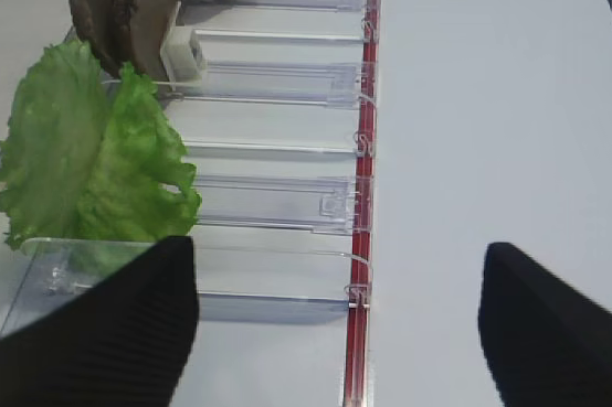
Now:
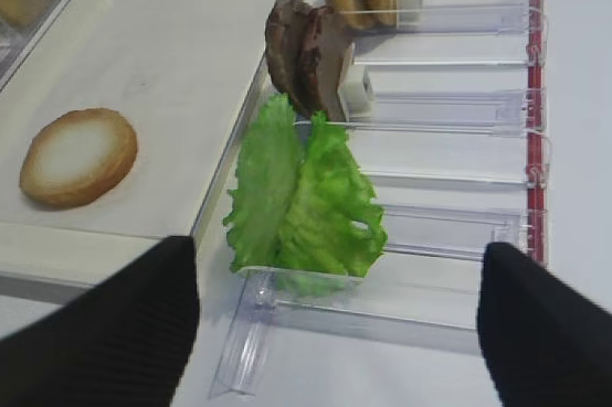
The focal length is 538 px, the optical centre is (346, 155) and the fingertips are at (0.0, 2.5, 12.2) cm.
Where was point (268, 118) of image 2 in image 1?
[59, 62]
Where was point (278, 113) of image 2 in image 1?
[74, 61]
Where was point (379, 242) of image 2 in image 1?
[192, 206]
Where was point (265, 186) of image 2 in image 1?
[54, 144]
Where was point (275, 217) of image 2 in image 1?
[71, 185]
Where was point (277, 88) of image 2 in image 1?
[81, 39]
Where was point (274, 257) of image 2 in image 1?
[73, 234]
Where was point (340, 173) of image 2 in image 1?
[147, 129]
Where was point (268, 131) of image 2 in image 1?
[59, 78]
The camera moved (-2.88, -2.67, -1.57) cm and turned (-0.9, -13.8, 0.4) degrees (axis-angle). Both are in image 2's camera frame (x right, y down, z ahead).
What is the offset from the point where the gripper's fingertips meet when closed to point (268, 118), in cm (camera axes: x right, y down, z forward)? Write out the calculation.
Match in image 1: (59, 62)
Lens distortion: small
With the camera's turn undone = (59, 62) rotated by (0.9, 13.8, -0.4) degrees = (208, 63)
Disparity in x = 208 − 268 = -60 px
Pixels from centre = 208 − 346 = -138 px
Depth = (focal length × move right − pixels from centre × move ahead) ÷ disparity = (538 × (-2.88) − (-138) × (-1.57)) ÷ (-60) = (-1549.44 − 216.66) ÷ (-60) = -1766.1 ÷ (-60) = 29.4 cm
Right of the camera = (x − centre x) × depth ÷ focal length = (268 − 346) × 29.4 ÷ 538 = -4.3 cm
Down from the camera = (y − centre y) × depth ÷ focal length = (118 − 155) × 29.4 ÷ 538 = -2.0 cm
From the fingertips = (right, down, depth) − fingertips = (-4.3, -2.0, 29.4) − (0.0, 2.5, 12.2) = (-4.3, -4.5, 17.2) cm
Would closing now pinch that exact spot? no
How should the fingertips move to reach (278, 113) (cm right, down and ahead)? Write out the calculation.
Match in image 1: (74, 61)
Lens distortion: small
With the camera's turn undone = (74, 61) rotated by (0.9, 13.8, -0.4) degrees = (221, 62)
Disparity in x = 221 − 278 = -57 px
Pixels from centre = 221 − 346 = -125 px
Depth = (focal length × move right − pixels from centre × move ahead) ÷ disparity = (538 × (-2.88) − (-125) × (-1.57)) ÷ (-57) = (-1549.44 − 196.25) ÷ (-57) = -1745.69 ÷ (-57) = 30.6 cm
Right of the camera = (x − centre x) × depth ÷ focal length = (278 − 346) × 30.6 ÷ 538 = -3.9 cm
Down from the camera = (y − centre y) × depth ÷ focal length = (113 − 155) × 30.6 ÷ 538 = -2.4 cm
From the fingertips = (right, down, depth) − fingertips = (-3.9, -2.4, 30.6) − (0.0, 2.5, 12.2) = (-3.9, -4.9, 18.4) cm
Would closing now pinch that exact spot? no
